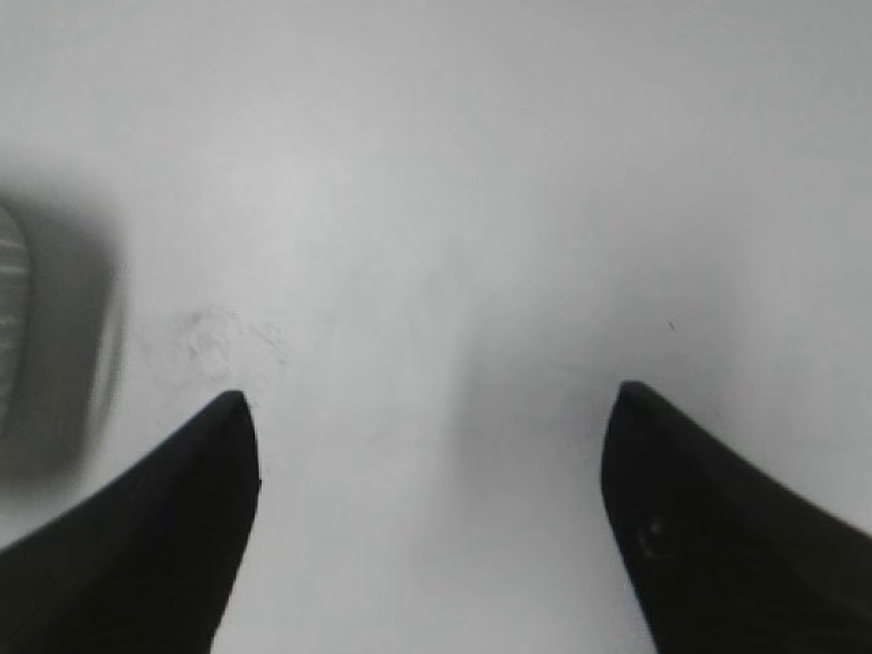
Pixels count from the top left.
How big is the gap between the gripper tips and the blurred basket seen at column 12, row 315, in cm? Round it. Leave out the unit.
24
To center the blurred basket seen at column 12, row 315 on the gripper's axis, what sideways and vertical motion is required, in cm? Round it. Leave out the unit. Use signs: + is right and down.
[-17, 5]
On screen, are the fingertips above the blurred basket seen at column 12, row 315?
no
